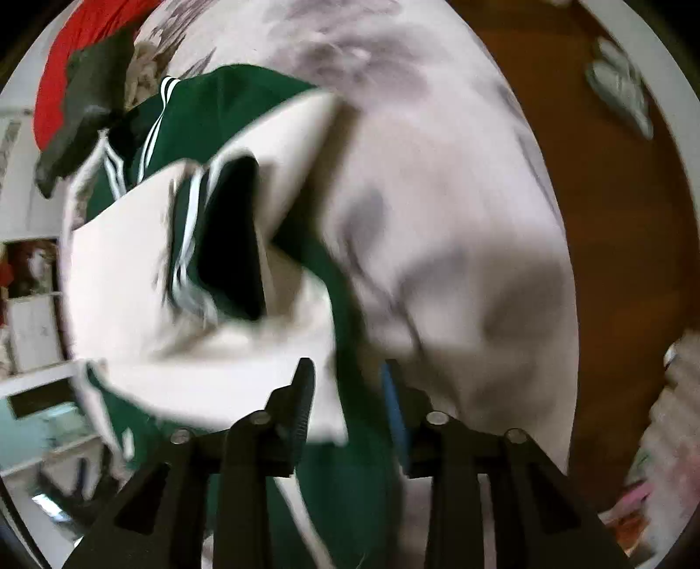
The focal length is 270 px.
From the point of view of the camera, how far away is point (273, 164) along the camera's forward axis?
0.408 feet

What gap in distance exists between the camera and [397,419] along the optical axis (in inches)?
3.35

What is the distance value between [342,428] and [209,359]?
0.09 metres

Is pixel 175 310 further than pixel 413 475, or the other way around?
pixel 175 310

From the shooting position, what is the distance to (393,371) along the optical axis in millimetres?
106

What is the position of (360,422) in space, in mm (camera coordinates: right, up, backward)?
(7, -66, -134)

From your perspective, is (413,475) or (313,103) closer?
(413,475)

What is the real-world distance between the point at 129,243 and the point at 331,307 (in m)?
0.16

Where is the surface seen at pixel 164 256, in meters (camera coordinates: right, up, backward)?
(-0.115, 0.026, -0.138)

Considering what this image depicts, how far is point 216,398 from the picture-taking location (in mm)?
153

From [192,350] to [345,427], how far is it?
109 mm

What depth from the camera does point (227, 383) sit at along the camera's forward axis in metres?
0.15

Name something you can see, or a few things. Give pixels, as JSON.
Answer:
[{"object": "wooden floor", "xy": [613, 218]}]

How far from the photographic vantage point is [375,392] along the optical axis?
13.5cm

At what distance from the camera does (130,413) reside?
0.613 ft

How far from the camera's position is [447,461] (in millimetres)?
59

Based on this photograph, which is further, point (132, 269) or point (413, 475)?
point (132, 269)
